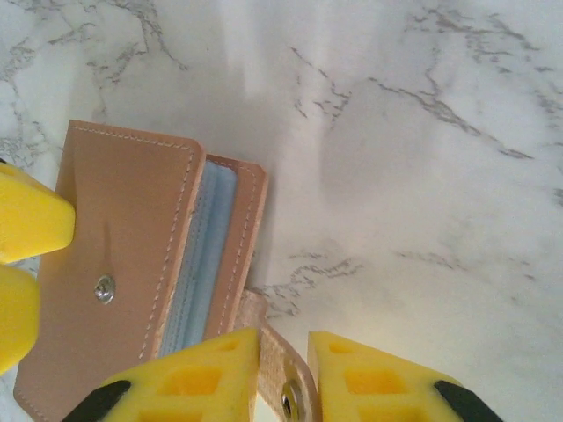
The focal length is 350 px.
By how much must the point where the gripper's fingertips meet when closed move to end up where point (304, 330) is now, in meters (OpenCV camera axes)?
(0.007, 0.000, 0.015)

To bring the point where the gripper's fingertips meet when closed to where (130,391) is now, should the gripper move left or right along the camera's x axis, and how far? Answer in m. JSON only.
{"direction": "left", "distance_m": 0.027}

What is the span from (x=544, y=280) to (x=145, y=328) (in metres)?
0.108

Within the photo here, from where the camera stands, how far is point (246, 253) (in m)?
0.106

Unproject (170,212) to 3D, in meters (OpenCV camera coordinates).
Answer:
(-0.032, 0.000, 0.100)

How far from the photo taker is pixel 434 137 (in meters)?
0.095

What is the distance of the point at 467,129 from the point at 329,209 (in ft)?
0.142

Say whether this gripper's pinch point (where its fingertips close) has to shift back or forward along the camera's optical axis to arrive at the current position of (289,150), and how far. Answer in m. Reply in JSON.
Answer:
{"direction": "forward", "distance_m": 0.018}

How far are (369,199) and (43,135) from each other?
5.84 inches

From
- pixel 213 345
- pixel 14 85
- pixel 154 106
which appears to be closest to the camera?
pixel 213 345

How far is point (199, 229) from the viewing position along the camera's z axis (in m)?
0.104

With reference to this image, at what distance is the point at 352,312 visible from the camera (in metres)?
0.102

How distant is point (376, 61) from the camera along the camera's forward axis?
0.333ft

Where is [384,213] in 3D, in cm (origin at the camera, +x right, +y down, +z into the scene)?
(3.0, 0.0, 10.0)

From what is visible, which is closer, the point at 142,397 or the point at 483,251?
the point at 142,397

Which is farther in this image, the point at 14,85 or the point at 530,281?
the point at 14,85

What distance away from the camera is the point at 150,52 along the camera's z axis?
134mm

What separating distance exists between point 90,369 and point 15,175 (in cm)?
7.0

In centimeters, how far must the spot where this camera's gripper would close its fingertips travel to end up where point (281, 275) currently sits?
2.4

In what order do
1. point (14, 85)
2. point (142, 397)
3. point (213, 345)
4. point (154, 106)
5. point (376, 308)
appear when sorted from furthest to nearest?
point (14, 85) > point (154, 106) > point (376, 308) > point (213, 345) > point (142, 397)

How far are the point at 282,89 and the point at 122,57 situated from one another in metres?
0.074

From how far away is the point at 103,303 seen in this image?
0.111 metres

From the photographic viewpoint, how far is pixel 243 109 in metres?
0.118

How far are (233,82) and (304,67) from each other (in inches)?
1.02

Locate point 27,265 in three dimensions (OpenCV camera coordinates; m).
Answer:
(-0.117, 0.024, 0.159)

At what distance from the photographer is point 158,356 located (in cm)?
10.3

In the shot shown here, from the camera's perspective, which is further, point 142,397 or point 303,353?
point 303,353
